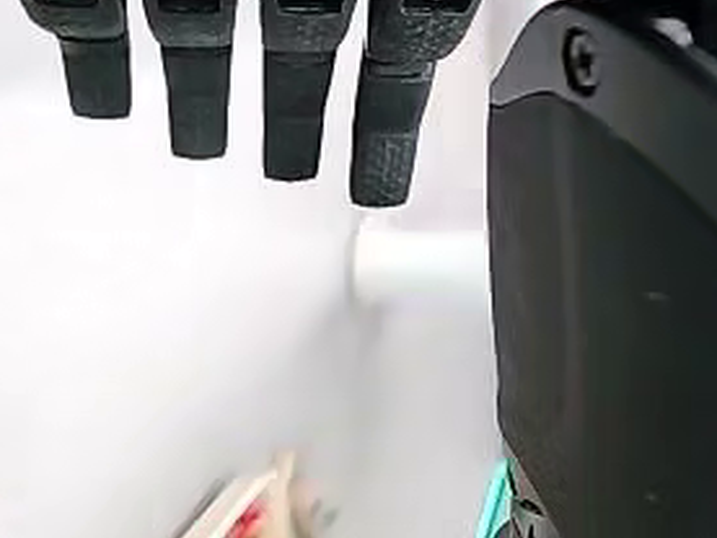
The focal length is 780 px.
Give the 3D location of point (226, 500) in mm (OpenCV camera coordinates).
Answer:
(-222, 384, 1316)

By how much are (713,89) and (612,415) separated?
0.031 m

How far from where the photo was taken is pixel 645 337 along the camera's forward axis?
0.223 ft

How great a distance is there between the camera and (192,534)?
1.234 meters

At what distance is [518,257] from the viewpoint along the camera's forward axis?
84 millimetres

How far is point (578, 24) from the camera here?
0.066 metres

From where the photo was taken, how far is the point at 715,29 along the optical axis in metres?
0.061

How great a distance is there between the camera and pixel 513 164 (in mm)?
80

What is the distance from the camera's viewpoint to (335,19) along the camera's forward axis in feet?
0.413

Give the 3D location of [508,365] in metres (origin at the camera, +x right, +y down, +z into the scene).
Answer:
(0.016, 0.011, 0.092)

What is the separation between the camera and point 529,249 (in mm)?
81

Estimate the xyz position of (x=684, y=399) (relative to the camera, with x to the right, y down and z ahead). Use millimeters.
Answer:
(25, 10, 67)

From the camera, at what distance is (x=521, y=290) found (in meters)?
0.084
